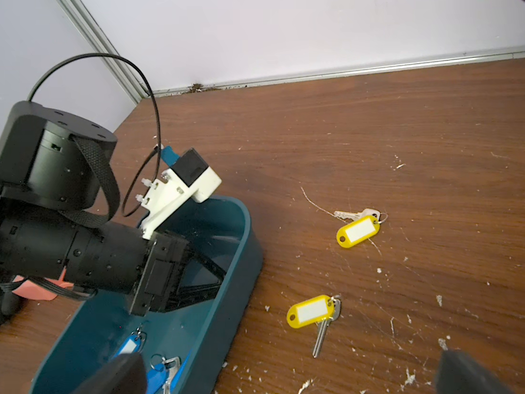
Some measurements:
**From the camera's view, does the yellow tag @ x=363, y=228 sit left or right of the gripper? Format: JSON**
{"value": "right"}

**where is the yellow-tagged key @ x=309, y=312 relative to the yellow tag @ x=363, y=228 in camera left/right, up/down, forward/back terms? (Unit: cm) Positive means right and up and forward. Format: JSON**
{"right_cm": -6.3, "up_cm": -7.4, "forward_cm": -3.4}

